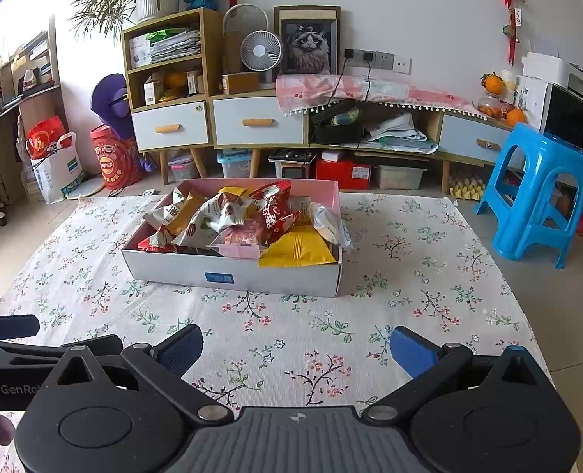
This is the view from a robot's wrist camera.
| range to pixel (177, 87) | 45.0 inches |
| depth at pixel (442, 86) | 43.9 inches |
| pixel (83, 74) depth (from camera) | 46.2 inches |
| lens-to-pixel (308, 347) distance | 9.8 inches |
